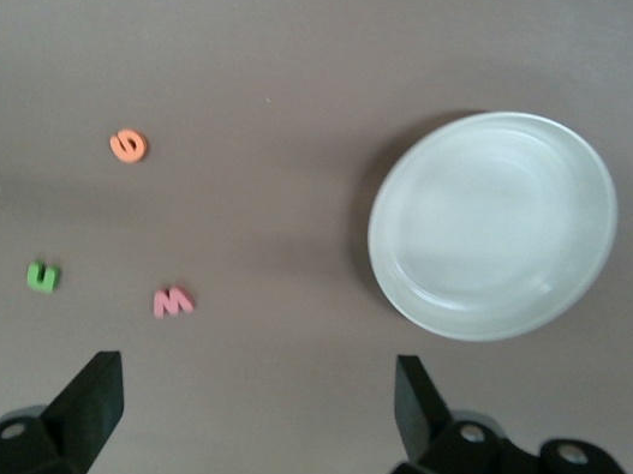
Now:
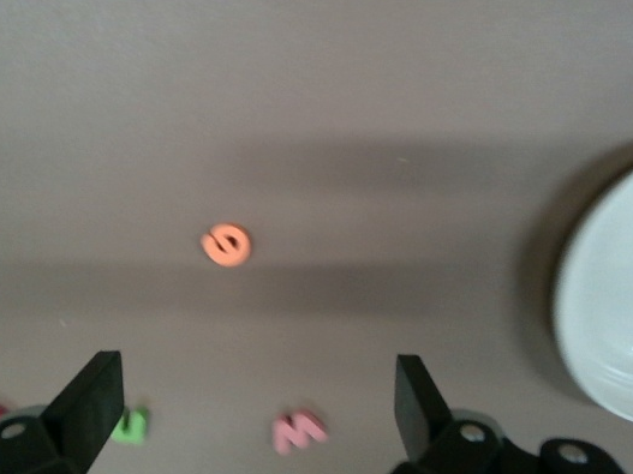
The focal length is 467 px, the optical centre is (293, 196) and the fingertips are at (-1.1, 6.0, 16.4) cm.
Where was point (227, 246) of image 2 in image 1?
[128, 147]
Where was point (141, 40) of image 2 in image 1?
out of view
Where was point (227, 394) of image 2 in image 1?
[121, 264]
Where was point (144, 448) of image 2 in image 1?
[52, 298]
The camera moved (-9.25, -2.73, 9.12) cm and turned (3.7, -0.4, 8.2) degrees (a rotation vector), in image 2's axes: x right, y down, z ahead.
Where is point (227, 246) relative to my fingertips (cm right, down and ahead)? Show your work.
Same point in image 1: (128, 147)
Lens distortion: small
Without the rotation = (128, 147) rotated by (-3.7, 0.4, -8.2) degrees = (129, 201)
Disparity in x = 129 - 227 = -98 px
Pixels from centre = 129 - 293 = -164 px
Depth = (focal length · move right - pixels from centre · move ahead) / disparity = (467 · (-9.25) - (-164) · 9.12) / (-98) = (-4319.75 - (-1495.68)) / (-98) = -2824.07 / (-98) = 28.8 cm
Right of the camera = (x - centre x) · depth / focal length = (227 - 293) · 28.8 / 467 = -4.1 cm
Down from the camera = (y - centre y) · depth / focal length = (246 - 196) · 28.8 / 467 = 3.1 cm
From the fingertips = (right, down, depth) - fingertips = (-4.1, 3.1, 28.8) - (-1.1, 6.0, 16.4) = (-3.0, -2.9, 12.4) cm
Between the fingers? no
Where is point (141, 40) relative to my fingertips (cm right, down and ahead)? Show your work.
Same point in image 1: out of view, so can't triangulate
Depth ≈ 25.9 cm
Right of the camera = (x - centre x) · depth / focal length = (141 - 293) · 25.9 / 467 = -8.4 cm
Down from the camera = (y - centre y) · depth / focal length = (40 - 196) · 25.9 / 467 = -8.7 cm
From the fingertips = (right, down, depth) - fingertips = (-8.4, -8.7, 25.9) - (-1.1, 6.0, 16.4) = (-7.3, -14.7, 9.5) cm
Between the fingers? no
